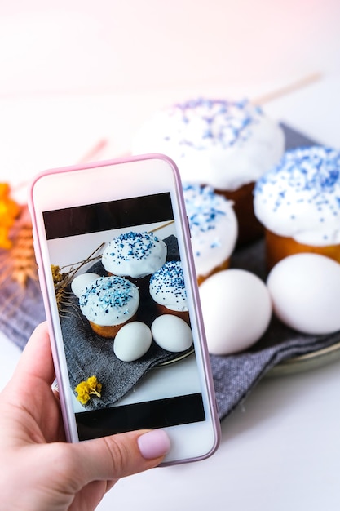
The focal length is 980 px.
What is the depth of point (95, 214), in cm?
46.1
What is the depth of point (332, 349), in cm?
55.2
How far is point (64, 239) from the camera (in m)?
0.46
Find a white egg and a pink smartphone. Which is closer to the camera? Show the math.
White egg: at (234, 310), depth ≈ 54.2 cm
Pink smartphone: at (125, 304), depth ≈ 46.5 cm
Compare the depths: 46.5 < 54.2
Closer to the camera: pink smartphone
